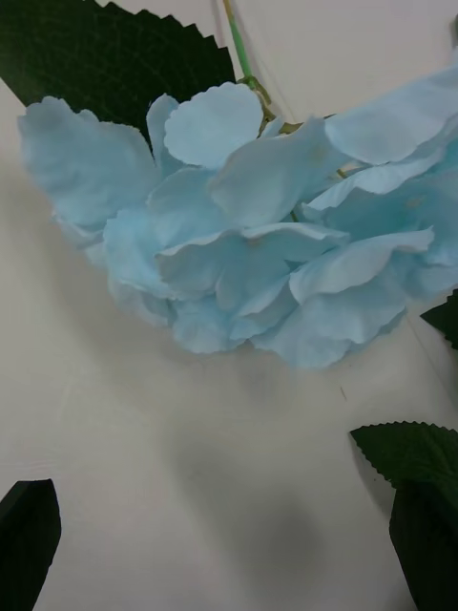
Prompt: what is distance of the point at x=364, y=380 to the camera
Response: Approximately 15.9 centimetres.

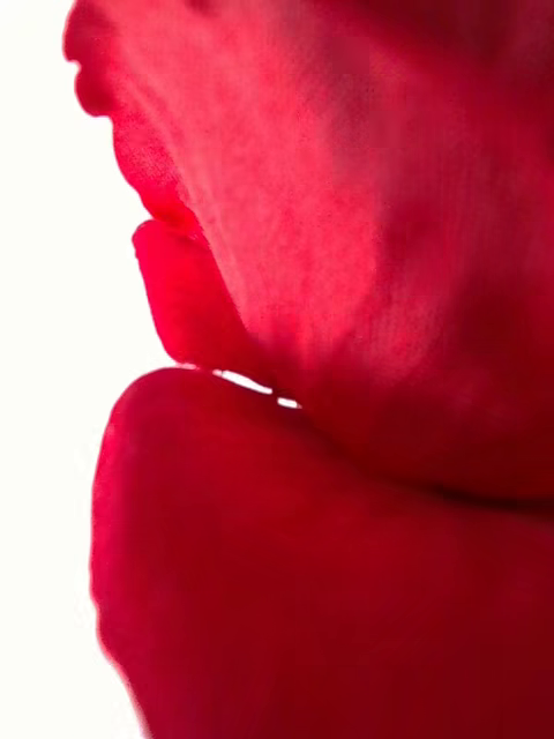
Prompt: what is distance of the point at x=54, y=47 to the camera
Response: Approximately 20.3 centimetres.

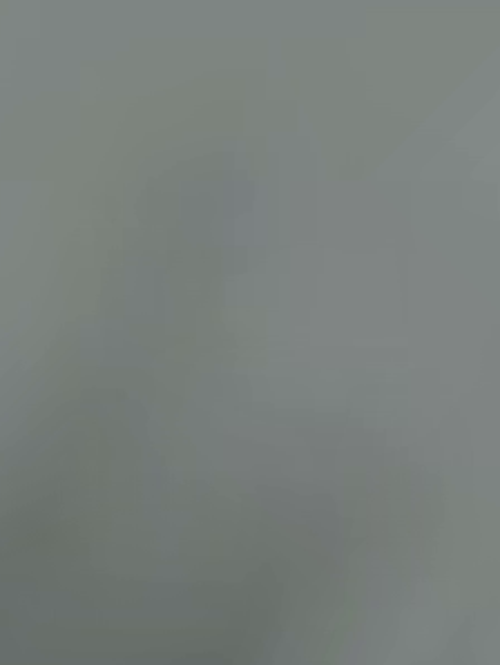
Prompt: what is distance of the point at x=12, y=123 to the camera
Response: Approximately 35.7 centimetres.

